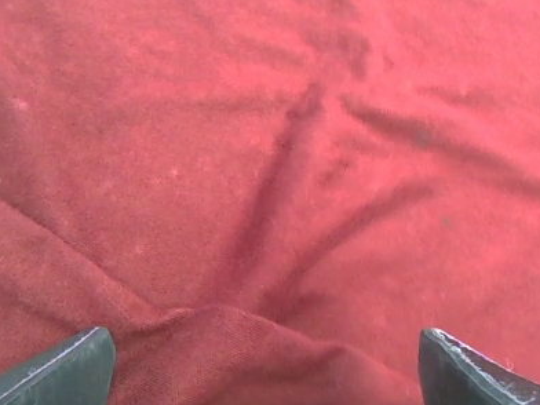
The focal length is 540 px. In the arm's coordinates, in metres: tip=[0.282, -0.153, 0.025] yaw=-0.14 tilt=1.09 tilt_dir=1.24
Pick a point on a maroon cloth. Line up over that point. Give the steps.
Maroon cloth: pixel (270, 149)
Going straight down, the gripper lands at: (245, 348)
Offset right in the picture: about 0.008 m
Offset up in the picture: about 0.067 m
Picture right, in the arm's axes = (cos(yaw), sin(yaw)) = (cos(-0.14), sin(-0.14)) = (0.990, -0.140)
Picture up, in the arm's axes = (-sin(yaw), cos(yaw)) = (0.140, 0.990)
Move = offset right * picture right + offset up * picture up = 0.008 * (0.990, -0.140) + 0.067 * (0.140, 0.990) = (0.017, 0.065) m
Target = tip + move = (0.282, -0.153) + (0.017, 0.065) = (0.299, -0.088) m
Length of the move = sqrt(0.017^2 + 0.065^2) = 0.067 m
Lined up before the move (within 0.02 m)? 0.067 >= 0.02, so no
